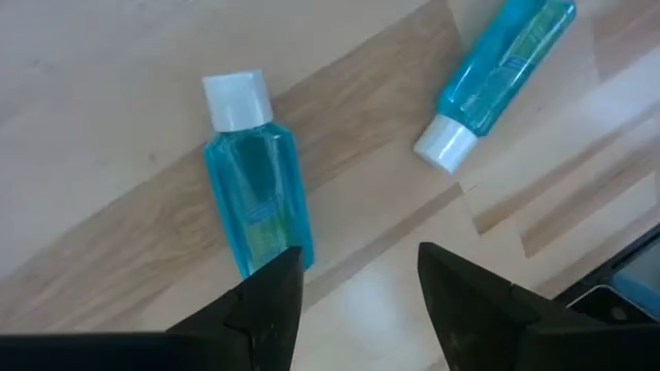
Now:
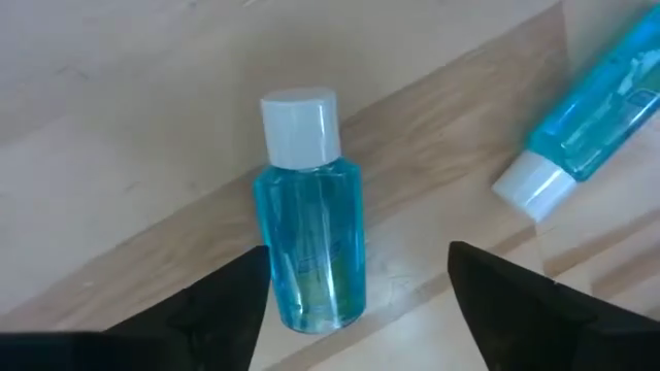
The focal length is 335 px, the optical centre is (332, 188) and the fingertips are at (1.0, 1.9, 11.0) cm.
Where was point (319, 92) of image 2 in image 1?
[250, 68]
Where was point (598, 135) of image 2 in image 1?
[489, 97]
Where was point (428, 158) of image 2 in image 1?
[356, 126]
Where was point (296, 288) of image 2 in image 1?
[248, 239]
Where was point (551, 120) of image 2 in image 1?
[452, 85]
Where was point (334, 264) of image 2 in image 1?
[278, 213]
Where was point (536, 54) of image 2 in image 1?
[434, 32]
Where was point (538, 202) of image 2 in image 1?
[449, 156]
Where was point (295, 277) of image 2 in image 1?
[246, 230]
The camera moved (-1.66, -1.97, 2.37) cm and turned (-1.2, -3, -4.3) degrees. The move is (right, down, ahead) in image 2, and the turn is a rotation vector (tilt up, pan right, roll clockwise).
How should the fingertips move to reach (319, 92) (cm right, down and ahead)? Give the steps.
In image 1: (250, 68)
Lens distortion: small
With the camera's turn undone = (250, 68) rotated by (1.2, 3, 4.3) degrees = (277, 56)
Parallax in x = 277 - 319 = -42 px
Pixels from centre = 277 - 332 = -55 px
Depth = (focal length * move right - pixels from centre * move ahead) / parallax = (335 * (-1.66) - (-55) * 2.37) / (-42) = (-556.1 - (-130.35)) / (-42) = -425.75 / (-42) = 10.1 cm
Right of the camera = (x - centre x) * depth / focal length = (319 - 332) * 10.1 / 335 = -0.4 cm
Down from the camera = (y - centre y) * depth / focal length = (92 - 188) * 10.1 / 335 = -2.9 cm
Offset = (right, down, depth) - fingertips = (-0.4, -2.9, 10.1) - (1.0, 1.9, 11.0) = (-1.4, -4.8, -0.9) cm
Between the fingers? no
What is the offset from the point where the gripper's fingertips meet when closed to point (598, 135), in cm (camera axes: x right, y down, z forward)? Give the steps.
In image 1: (489, 97)
Lens distortion: small
With the camera's turn undone = (489, 97) rotated by (1.2, 3, 4.3) degrees = (519, 100)
Parallax in x = 519 - 598 = -79 px
Pixels from centre = 519 - 332 = 187 px
Depth = (focal length * move right - pixels from centre * move ahead) / parallax = (335 * (-1.66) - 187 * 2.37) / (-79) = (-556.1 - 443.19) / (-79) = -999.29 / (-79) = 12.6 cm
Right of the camera ~ 10.2 cm
Down from the camera ~ -2.0 cm
Offset = (right, down, depth) - fingertips = (10.2, -2.0, 12.6) - (1.0, 1.9, 11.0) = (9.2, -3.9, 1.6) cm
Between the fingers? no
